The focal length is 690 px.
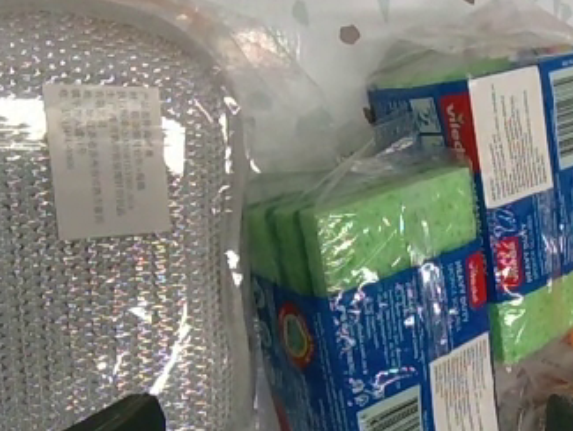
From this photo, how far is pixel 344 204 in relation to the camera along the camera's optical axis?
23.2 cm

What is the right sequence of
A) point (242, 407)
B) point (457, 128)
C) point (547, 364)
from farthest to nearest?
point (547, 364)
point (457, 128)
point (242, 407)

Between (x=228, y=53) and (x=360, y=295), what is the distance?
10.5 cm

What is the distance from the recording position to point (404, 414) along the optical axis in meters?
0.249

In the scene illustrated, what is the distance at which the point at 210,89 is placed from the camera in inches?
8.32

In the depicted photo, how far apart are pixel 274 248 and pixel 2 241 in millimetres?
93

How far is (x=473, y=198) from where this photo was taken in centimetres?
25.9

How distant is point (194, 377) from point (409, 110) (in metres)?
0.138

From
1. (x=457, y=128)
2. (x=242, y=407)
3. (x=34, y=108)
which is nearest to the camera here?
(x=34, y=108)

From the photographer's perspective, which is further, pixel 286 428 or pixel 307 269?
pixel 286 428

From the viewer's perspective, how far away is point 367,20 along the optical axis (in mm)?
302

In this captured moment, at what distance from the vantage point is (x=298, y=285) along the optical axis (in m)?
0.240

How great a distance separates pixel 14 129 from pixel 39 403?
7.1 centimetres

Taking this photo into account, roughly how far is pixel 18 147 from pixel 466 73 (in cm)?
16.0

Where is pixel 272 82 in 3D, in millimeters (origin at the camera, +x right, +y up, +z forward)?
(-5, 52, 280)

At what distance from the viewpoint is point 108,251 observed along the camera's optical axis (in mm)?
196

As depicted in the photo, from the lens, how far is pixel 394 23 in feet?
1.014

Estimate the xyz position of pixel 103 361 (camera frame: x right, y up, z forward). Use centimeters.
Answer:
(-5.1, -4.1, 19.8)

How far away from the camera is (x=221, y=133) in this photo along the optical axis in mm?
214

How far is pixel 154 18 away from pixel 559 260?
18.5 centimetres

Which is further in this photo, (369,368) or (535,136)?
(535,136)

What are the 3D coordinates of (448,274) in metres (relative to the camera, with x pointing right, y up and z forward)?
(0.061, -0.022, 0.253)
